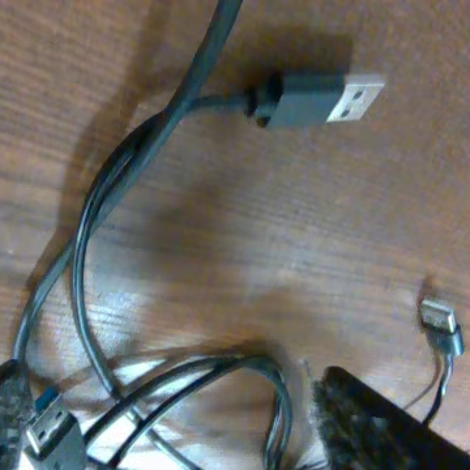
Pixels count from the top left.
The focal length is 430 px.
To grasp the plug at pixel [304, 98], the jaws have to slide right.
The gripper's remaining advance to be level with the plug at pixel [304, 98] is 3.5 centimetres.
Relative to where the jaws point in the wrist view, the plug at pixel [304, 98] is 5.7 centimetres up.
